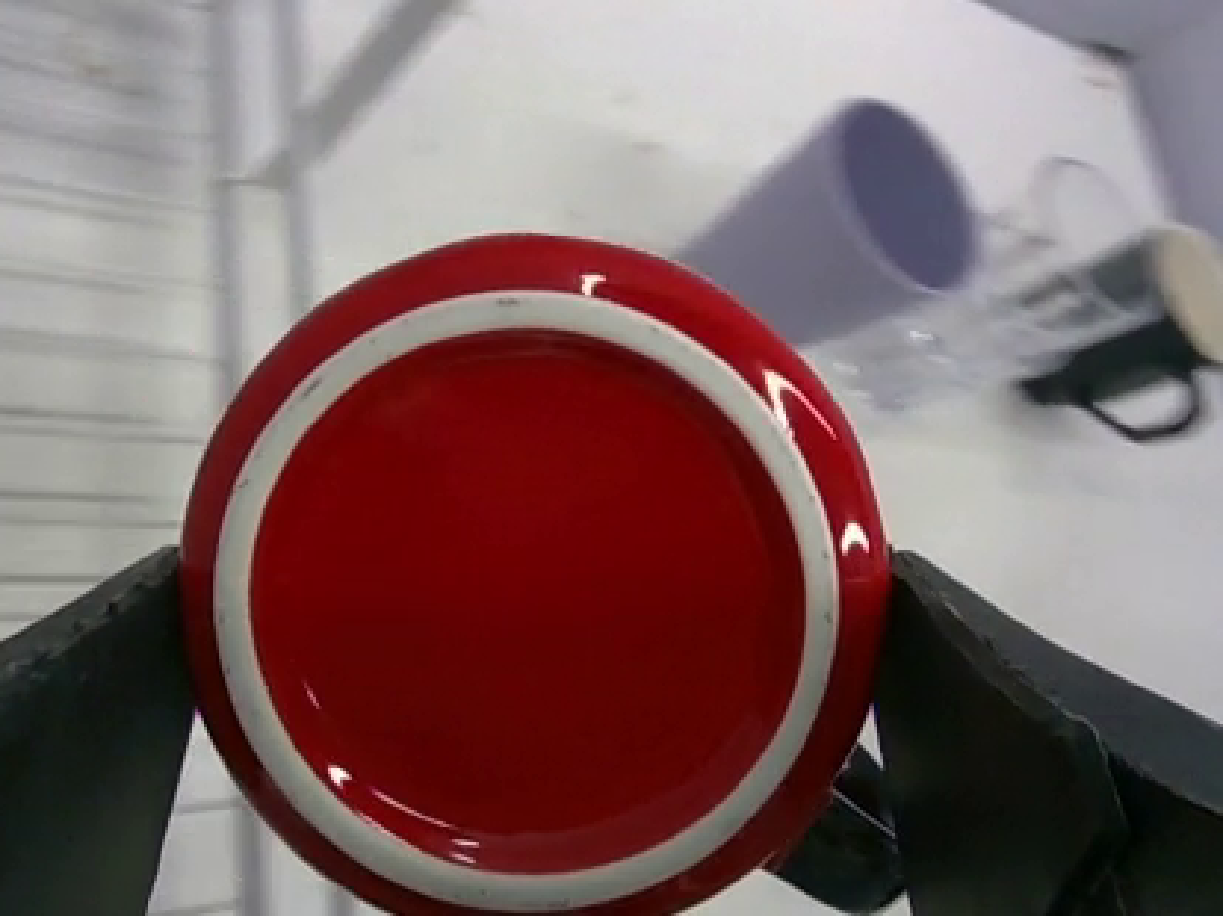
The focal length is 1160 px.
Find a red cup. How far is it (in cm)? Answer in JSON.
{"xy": [536, 548], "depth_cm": 12.7}
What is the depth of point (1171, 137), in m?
0.961
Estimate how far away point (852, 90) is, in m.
0.682
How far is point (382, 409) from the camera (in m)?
0.125
